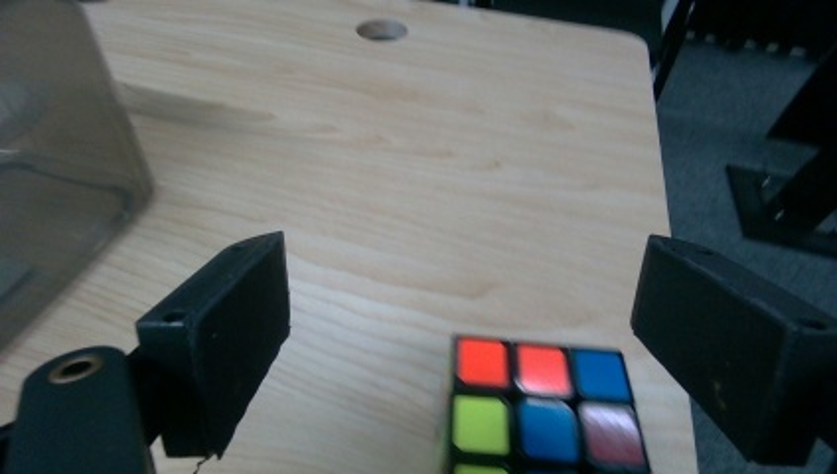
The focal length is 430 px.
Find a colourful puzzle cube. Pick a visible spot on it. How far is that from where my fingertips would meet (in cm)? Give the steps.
Where the fingertips would meet: pixel (451, 261), depth ~ 11.2 cm
Colourful puzzle cube: pixel (545, 419), depth ~ 12.3 cm
Ahead = object depth - fingertip depth = 12.3 - 11.2 = 1.1 cm
Right of the fingertips ~ 2.8 cm
Down from the fingertips ~ 4.6 cm
Straight-line distance = sqrt(ahead**2 + right**2 + down**2) = sqrt(1.1**2 + 2.8**2 + 4.6**2) = 5.5 cm
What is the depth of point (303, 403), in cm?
17.9
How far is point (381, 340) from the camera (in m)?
0.199
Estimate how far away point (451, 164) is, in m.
0.284
